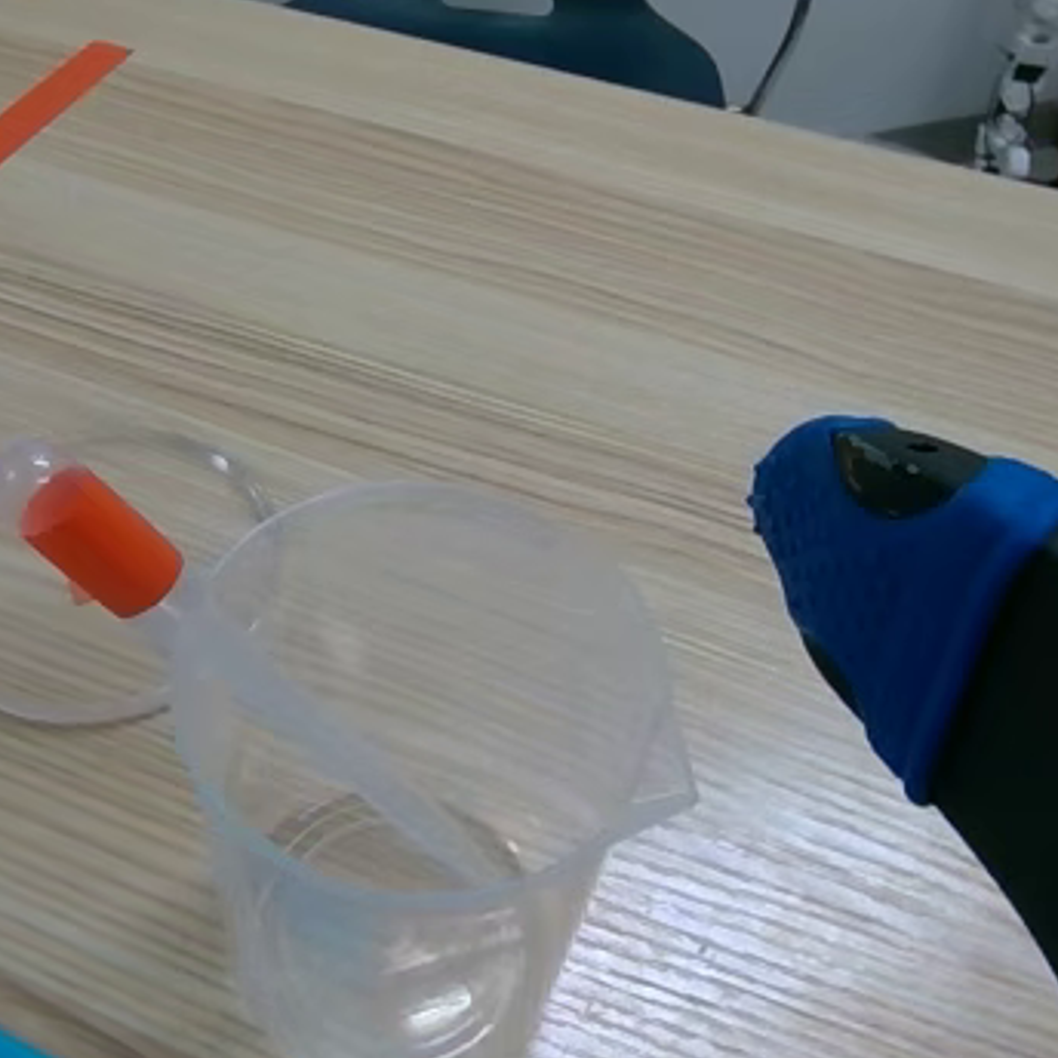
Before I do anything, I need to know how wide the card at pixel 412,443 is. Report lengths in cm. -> The camera can't see the card from here.
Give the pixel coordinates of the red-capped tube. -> 99,542
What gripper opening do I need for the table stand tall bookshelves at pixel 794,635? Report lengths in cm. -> I'd need a view that shows the table stand tall bookshelves, and this one doesn't.
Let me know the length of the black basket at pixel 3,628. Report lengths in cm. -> I can't tell, because I don't see any black basket.
